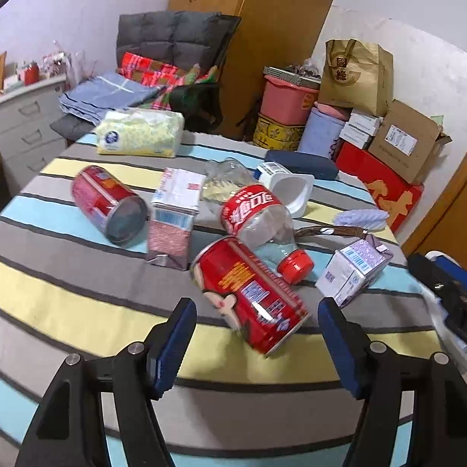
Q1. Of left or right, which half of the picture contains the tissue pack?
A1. Left

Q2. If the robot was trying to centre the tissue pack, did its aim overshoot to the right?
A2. Yes

